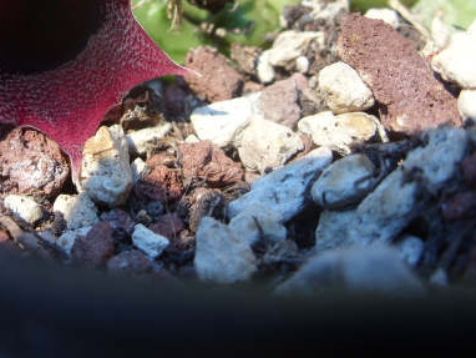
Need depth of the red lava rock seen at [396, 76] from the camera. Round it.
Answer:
Approximately 9 centimeters.
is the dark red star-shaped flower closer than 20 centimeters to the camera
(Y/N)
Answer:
Y
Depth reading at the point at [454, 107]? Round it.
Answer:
Around 9 centimeters.
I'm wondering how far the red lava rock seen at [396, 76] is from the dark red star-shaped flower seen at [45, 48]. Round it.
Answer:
Around 4 centimeters, point to point.
